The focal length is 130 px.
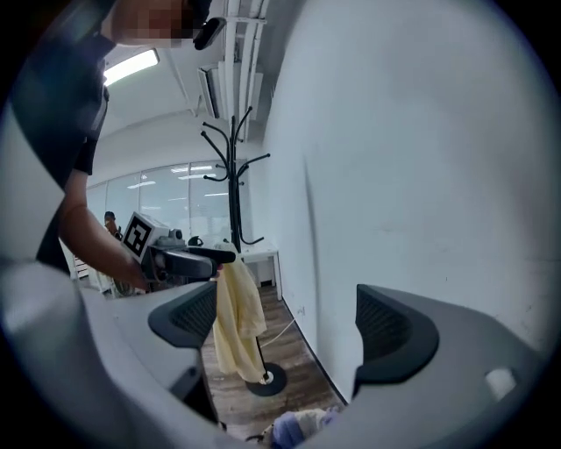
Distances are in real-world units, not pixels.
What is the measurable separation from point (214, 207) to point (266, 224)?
97.6cm

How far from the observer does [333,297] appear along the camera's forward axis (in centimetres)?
56.6

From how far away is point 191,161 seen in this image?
202.1 centimetres

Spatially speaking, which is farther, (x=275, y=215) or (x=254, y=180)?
(x=254, y=180)

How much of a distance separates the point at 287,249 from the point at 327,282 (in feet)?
2.25

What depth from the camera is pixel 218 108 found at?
5.037 ft

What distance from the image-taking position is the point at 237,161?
2.25 meters

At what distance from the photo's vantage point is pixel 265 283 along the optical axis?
7.257ft

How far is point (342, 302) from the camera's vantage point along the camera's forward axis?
500 mm

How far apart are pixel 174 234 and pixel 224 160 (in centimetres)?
49.7

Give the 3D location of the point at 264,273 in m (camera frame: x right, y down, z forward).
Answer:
(-0.338, 0.953, 2.210)

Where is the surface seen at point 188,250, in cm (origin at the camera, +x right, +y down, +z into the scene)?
(-18.4, 6.1, 22.2)

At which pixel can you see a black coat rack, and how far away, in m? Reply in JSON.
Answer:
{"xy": [236, 174], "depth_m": 0.617}

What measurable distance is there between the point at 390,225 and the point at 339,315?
48.9cm

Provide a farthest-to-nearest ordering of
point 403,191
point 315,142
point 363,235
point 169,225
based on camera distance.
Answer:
point 169,225, point 315,142, point 363,235, point 403,191

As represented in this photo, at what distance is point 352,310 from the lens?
1.416 feet

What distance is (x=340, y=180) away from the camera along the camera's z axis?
18.68 inches
